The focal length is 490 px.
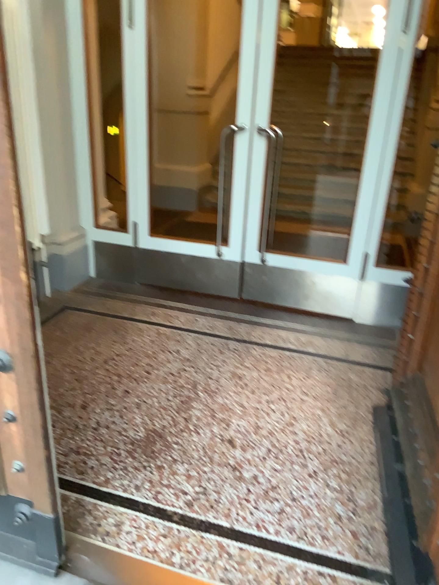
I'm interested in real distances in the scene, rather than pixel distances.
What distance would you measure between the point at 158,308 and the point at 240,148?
125 cm

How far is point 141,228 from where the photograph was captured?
371 cm

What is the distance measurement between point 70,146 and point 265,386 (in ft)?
7.38

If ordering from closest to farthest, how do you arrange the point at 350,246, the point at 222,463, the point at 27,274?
the point at 27,274, the point at 222,463, the point at 350,246

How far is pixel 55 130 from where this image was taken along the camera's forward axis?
3.38m

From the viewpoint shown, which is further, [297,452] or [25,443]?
[297,452]

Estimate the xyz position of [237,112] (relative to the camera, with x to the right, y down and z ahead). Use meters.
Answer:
(0.13, -1.16, 3.24)

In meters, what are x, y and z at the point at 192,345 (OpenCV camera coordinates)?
(-0.17, 0.37, 3.03)

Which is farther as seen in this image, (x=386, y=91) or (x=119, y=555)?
(x=386, y=91)

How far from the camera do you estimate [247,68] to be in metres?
3.10

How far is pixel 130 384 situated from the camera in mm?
2619

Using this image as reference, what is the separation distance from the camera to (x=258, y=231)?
348 cm

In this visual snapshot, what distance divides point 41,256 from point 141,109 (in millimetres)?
1254

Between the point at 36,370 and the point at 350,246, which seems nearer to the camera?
the point at 36,370

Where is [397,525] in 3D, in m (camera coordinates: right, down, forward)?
(0.64, 0.85, 1.73)

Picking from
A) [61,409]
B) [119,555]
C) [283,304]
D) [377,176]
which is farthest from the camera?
[283,304]

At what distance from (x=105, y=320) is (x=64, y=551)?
1775 mm

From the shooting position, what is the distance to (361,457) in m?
2.16

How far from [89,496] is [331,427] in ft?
3.78

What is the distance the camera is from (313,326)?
3326mm

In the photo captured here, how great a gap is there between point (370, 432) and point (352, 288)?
1286 millimetres

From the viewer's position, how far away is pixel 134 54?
3244 mm

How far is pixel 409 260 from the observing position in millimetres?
3162
